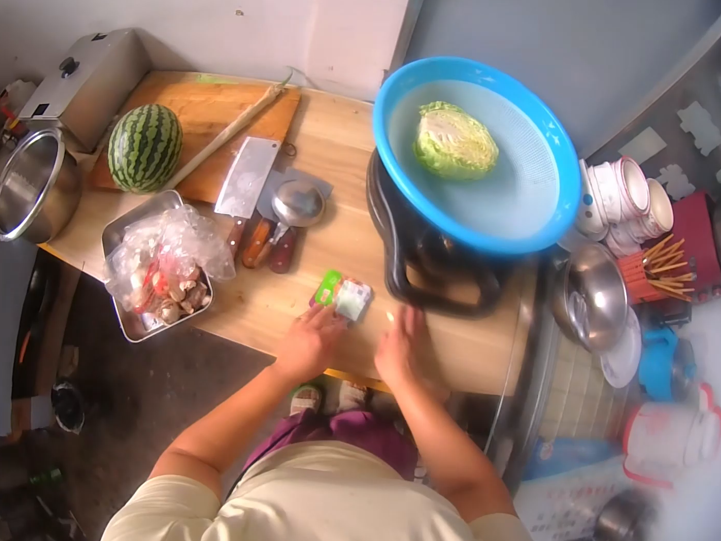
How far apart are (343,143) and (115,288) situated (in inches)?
21.02

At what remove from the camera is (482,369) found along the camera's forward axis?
1.753 feet

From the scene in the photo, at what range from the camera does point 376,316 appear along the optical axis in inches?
22.18

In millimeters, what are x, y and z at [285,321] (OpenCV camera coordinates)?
(-129, 89, 535)

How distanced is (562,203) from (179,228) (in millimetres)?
588

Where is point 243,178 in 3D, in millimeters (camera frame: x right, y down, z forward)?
(-221, -178, 561)

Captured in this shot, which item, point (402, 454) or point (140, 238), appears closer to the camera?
point (140, 238)

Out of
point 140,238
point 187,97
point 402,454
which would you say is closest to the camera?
point 140,238

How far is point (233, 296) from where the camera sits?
21.12 inches

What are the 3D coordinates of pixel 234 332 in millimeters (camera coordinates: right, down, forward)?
(-221, 109, 521)

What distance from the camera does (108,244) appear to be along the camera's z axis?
474mm

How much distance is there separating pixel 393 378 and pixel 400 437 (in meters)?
0.218

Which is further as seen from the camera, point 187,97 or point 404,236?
point 187,97

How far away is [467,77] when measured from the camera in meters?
0.466

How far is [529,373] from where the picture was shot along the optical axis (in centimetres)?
60.0

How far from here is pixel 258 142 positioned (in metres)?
0.581

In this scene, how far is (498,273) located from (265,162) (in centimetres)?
47.6

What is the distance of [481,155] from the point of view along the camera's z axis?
0.438m

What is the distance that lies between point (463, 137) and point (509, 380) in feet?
1.464

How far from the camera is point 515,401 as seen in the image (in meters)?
0.600

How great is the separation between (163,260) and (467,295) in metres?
0.501

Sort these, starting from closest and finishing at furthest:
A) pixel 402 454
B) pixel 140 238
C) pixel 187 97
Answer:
pixel 140 238 < pixel 402 454 < pixel 187 97
